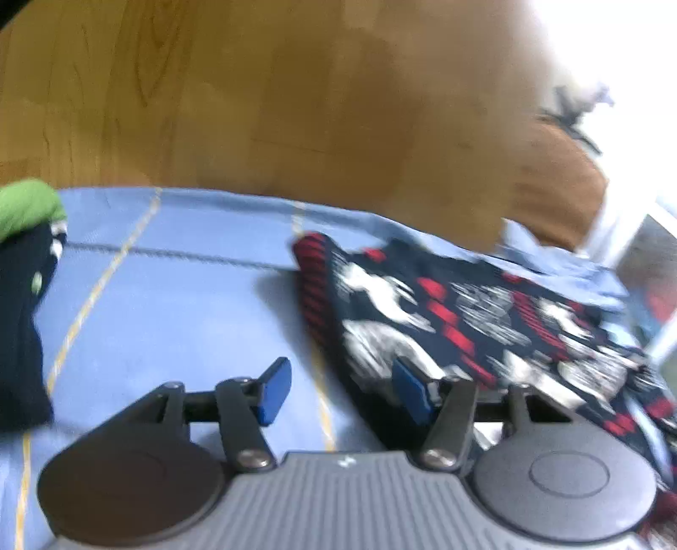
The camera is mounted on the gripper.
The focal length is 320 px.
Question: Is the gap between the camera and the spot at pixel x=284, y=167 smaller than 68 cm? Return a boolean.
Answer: True

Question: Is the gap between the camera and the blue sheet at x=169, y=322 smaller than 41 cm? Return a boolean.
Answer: True

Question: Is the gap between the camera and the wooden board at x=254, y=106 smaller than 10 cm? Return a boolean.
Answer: False

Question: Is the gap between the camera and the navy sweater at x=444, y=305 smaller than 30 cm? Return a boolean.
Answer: True

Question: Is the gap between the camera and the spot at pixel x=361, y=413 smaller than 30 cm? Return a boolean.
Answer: True

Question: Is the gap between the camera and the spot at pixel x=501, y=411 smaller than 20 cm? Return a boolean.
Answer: True

